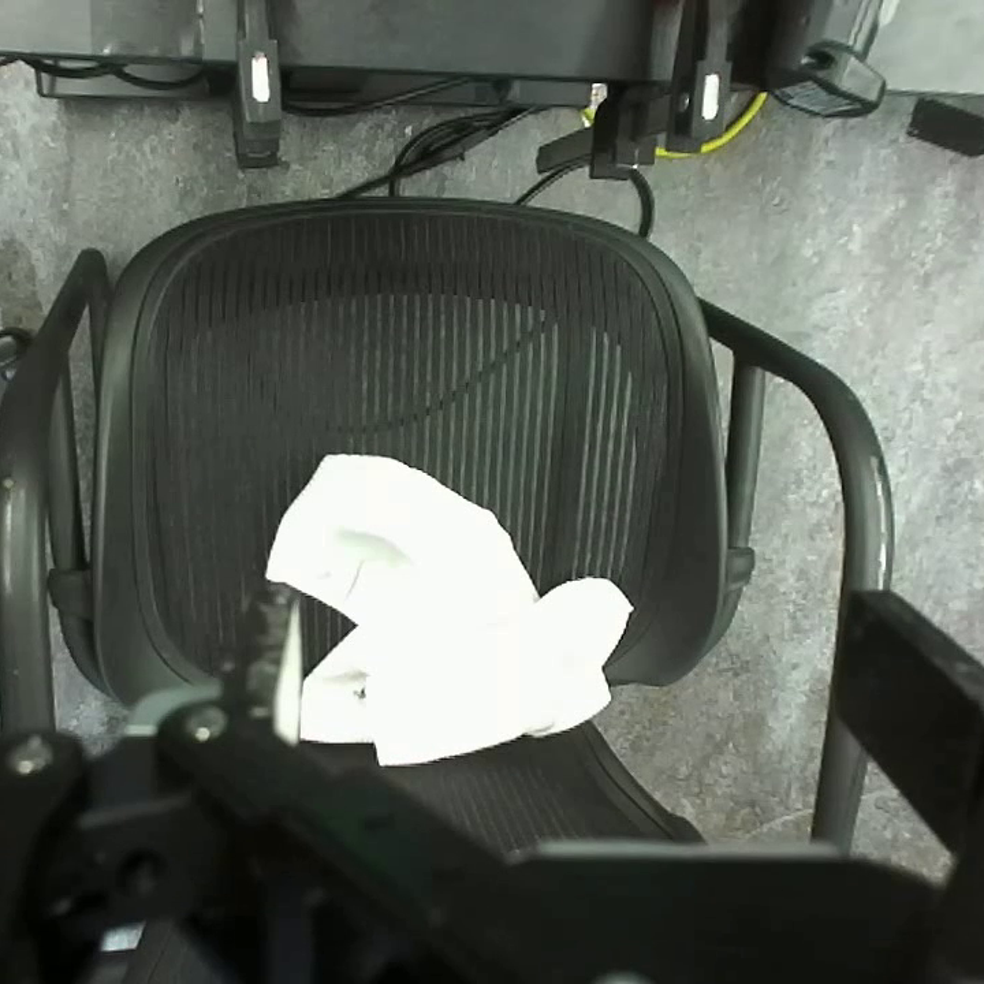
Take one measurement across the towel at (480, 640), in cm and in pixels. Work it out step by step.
Physical span ≈ 30.2 cm
Edges: (267, 575), (604, 678)
Span in pixels = √((604 - 267)² + (678 - 575)²) = 352 px
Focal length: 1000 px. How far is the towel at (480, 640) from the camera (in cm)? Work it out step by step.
Depth = focal length × physical span / span in pixels = 1000 × 30.2 / 352 = 85.8 cm
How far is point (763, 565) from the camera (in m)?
1.37
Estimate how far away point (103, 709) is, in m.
1.36
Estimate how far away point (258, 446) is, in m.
0.81
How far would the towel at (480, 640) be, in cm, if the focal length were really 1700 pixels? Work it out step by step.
Depth = focal length × physical span / span in pixels = 1700 × 30.2 / 352 = 145.9 cm
